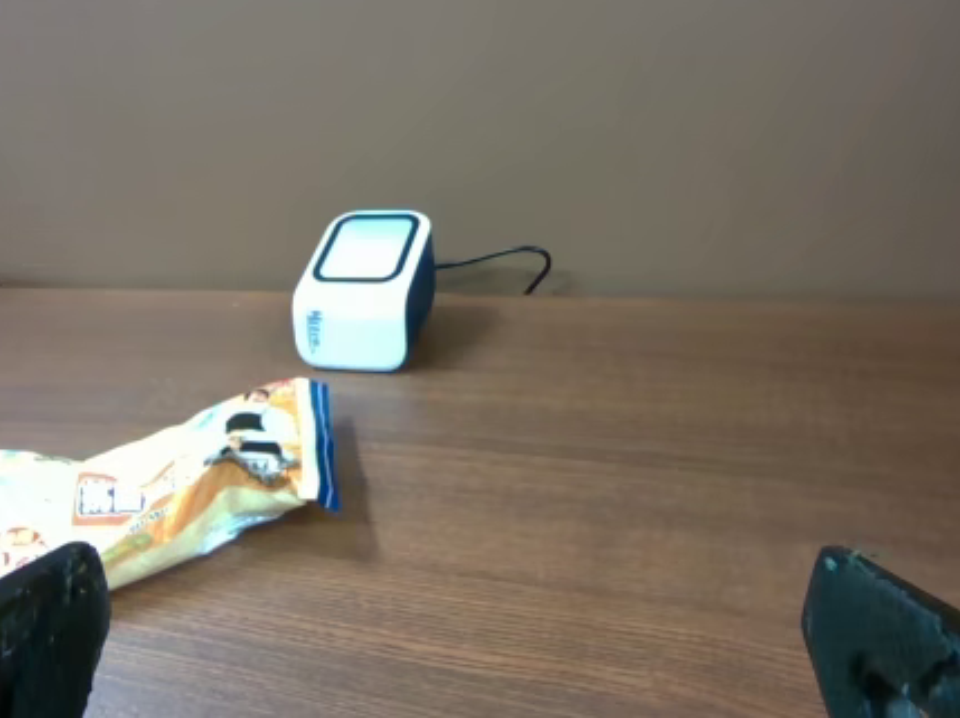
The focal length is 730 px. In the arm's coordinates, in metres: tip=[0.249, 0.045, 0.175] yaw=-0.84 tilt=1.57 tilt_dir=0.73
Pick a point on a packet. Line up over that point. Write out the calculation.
Packet: at (162, 497)
Where the gripper would land: below the image
Offset right in the image ~ -0.160 m
Offset up in the image ~ 0.214 m
Image right, in the arm's axes = (cos(yaw), sin(yaw)) = (cos(-0.84), sin(-0.84)) = (0.667, -0.745)
Image up, in the arm's axes = (-sin(yaw), cos(yaw)) = (0.745, 0.667)
Move = offset right * image right + offset up * image up = -0.160 * (0.667, -0.745) + 0.214 * (0.745, 0.667) = (0.053, 0.262) m
New position = tip + move = (0.249, 0.045) + (0.053, 0.262) = (0.302, 0.307) m
Distance to move = sqrt(0.053**2 + 0.262**2) = 0.267 m
Lined up before moving (within 0.02 m)? 0.267 >= 0.02, so no
